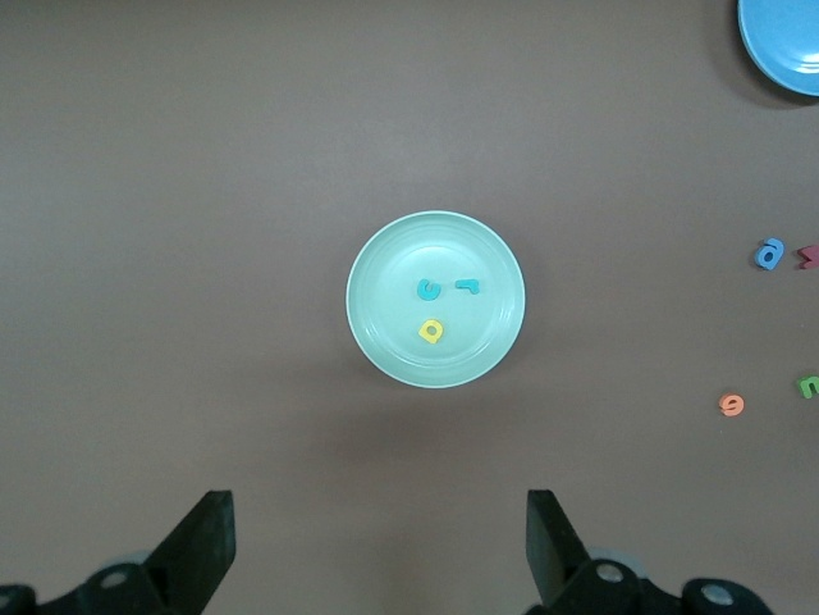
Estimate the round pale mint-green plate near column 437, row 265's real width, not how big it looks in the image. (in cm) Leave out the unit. 19.6
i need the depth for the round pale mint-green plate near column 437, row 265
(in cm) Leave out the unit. 56.3
